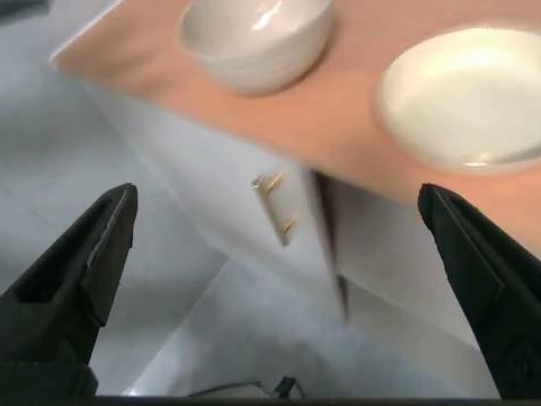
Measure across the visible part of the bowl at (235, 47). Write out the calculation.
Actual span ≈ 13.0 cm
Endpoints: (182, 47), (324, 47)
Apparent span = 324 - 182 = 142 px
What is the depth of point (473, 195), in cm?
25.6
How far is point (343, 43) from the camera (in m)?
0.395
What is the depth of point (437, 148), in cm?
28.6
